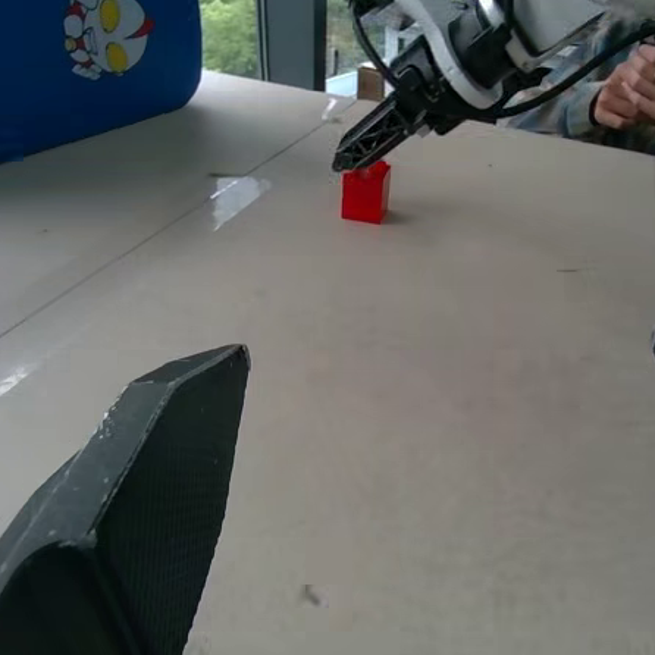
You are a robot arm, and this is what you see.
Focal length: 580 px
Input: Ignore everything else; how wide is the red cube?
a. 3.2 cm
b. 5.2 cm
Output: a. 3.2 cm
